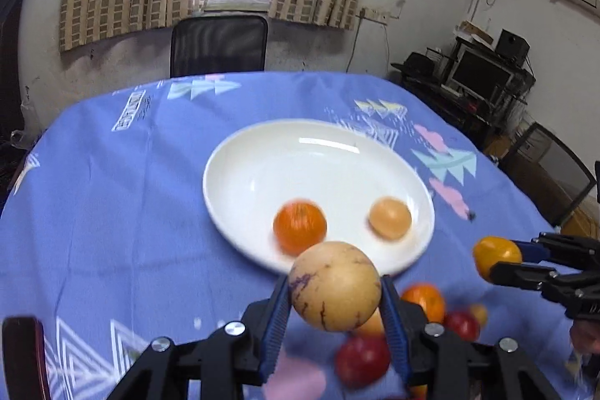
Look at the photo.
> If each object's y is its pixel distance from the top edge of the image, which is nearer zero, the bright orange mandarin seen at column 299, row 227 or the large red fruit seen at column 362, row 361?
the bright orange mandarin
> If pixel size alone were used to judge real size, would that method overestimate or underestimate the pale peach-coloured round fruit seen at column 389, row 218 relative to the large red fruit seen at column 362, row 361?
underestimate
